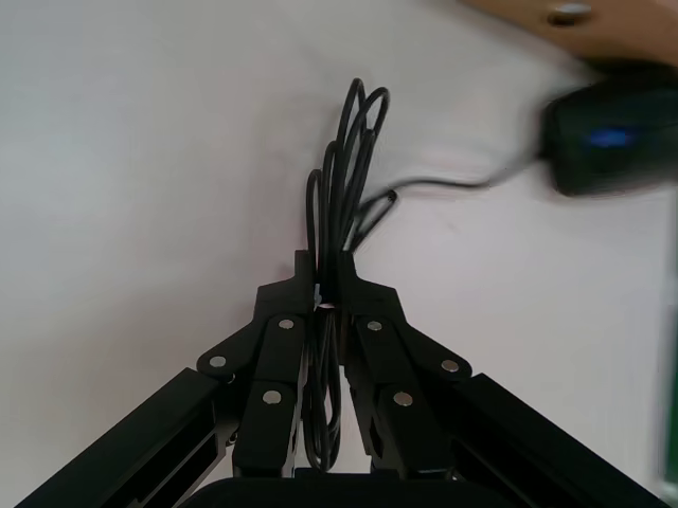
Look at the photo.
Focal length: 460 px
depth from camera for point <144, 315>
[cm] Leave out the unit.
16.3
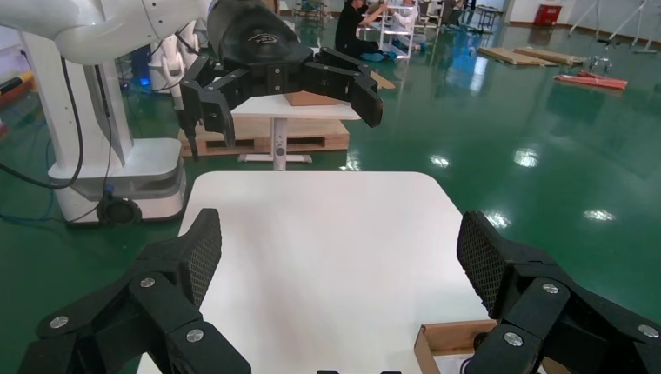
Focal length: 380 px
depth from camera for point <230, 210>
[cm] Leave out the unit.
77.7
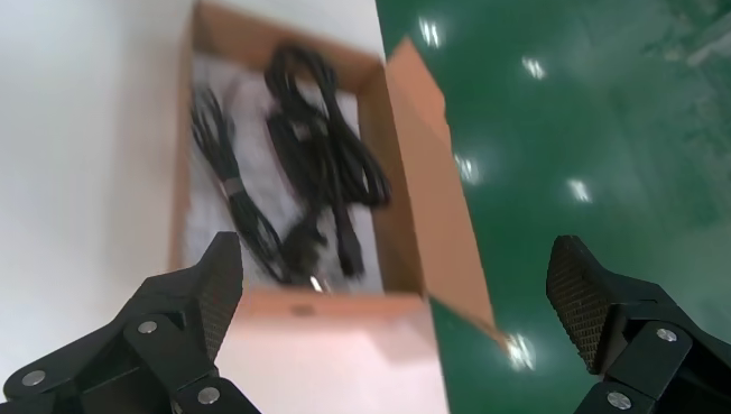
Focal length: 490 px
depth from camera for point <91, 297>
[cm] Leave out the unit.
29.8
